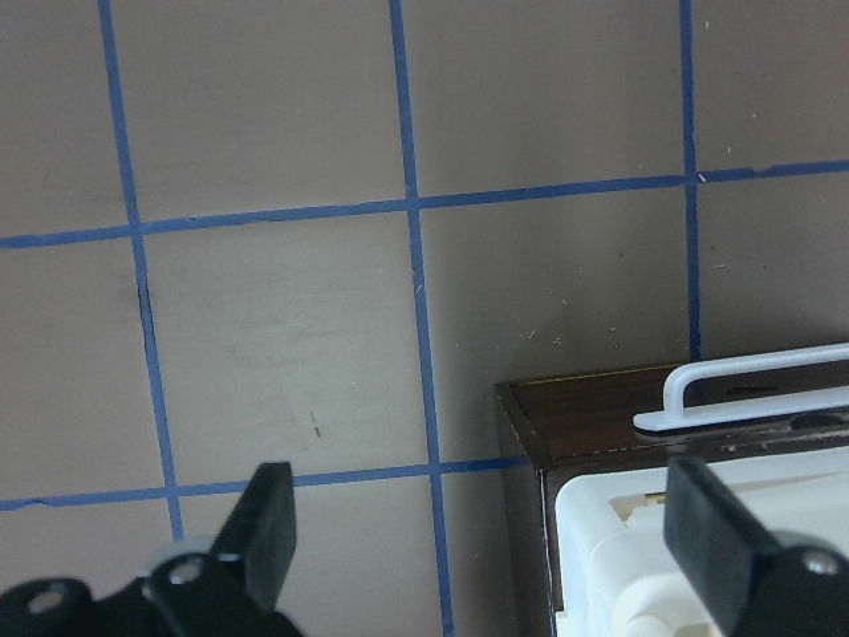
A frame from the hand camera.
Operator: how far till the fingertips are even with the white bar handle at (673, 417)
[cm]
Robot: Estimated 21.5 centimeters.
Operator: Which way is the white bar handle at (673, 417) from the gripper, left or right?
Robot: The answer is right.
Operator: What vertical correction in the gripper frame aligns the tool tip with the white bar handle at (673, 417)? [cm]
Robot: It's 6.8 centimeters down in the gripper's frame.
